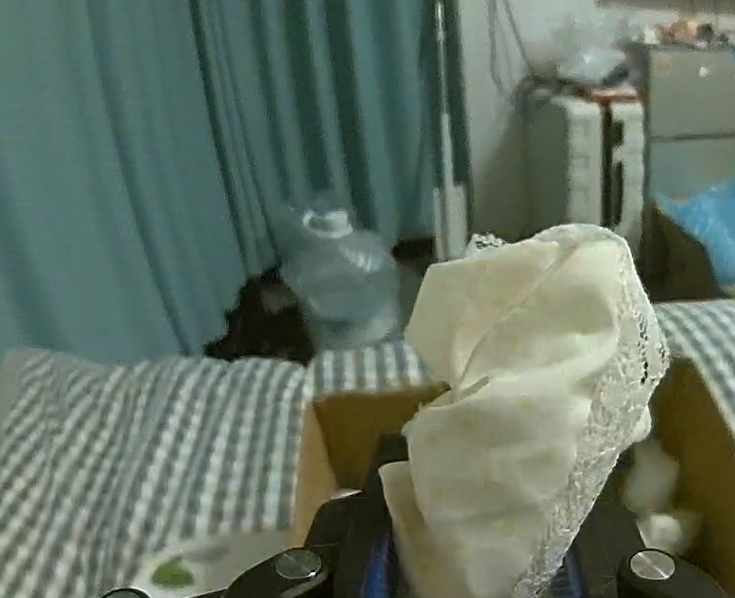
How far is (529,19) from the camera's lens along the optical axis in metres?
1.843

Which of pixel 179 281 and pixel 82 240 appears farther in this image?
pixel 179 281

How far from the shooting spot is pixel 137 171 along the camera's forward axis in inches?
56.08

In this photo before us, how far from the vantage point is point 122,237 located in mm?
1321

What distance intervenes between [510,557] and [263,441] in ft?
1.306

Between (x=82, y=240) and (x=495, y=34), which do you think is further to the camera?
(x=495, y=34)

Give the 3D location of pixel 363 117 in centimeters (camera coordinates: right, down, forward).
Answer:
(-2.6, -64.8, 205.3)

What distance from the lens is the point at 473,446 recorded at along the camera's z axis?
0.256ft

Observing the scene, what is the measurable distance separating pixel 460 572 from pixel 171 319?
5.273 ft

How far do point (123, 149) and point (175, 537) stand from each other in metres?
1.220

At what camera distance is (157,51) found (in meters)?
1.546

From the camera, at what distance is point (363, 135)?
81.83 inches

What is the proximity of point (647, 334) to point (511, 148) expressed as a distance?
210.6 cm

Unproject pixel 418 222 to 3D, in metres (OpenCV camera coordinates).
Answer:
(0.195, -0.293, 2.253)

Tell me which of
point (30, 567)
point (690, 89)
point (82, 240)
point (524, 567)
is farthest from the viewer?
point (690, 89)

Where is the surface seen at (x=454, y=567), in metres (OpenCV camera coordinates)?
(0.011, 0.038, 0.076)

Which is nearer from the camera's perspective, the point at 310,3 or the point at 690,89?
the point at 690,89

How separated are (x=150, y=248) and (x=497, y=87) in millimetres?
1294

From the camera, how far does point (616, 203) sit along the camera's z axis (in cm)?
170.9

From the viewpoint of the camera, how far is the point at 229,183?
6.865ft

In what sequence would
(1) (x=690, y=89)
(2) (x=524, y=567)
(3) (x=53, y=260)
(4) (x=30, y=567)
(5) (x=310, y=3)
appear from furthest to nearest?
(5) (x=310, y=3) > (1) (x=690, y=89) > (3) (x=53, y=260) > (4) (x=30, y=567) > (2) (x=524, y=567)

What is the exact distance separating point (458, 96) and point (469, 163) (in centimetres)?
25.2

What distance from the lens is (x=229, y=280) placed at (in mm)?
2027
